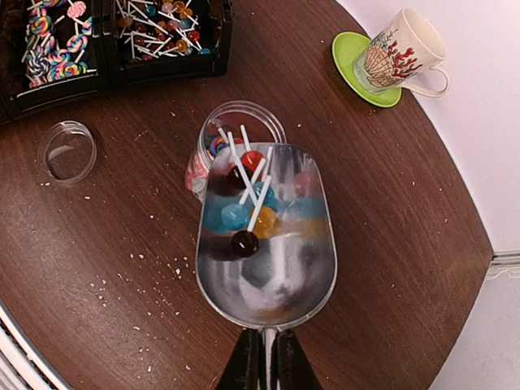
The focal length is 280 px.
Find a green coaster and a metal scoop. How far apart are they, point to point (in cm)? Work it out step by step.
Green coaster: at (349, 45), depth ≈ 41.6 cm
Metal scoop: at (268, 292), depth ≈ 11.6 cm
Gap in the image plane ≈ 33.5 cm
Depth gap = 41.6 − 11.6 = 30.0 cm
Straight-line distance = √(gap in the image plane² + depth gap²) = √(33.5² + 30.0²) = 45.0 cm
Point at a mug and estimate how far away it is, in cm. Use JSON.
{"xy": [407, 49], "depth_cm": 30.0}
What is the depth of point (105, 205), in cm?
24.9
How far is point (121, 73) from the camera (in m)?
0.223
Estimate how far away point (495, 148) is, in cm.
40.7
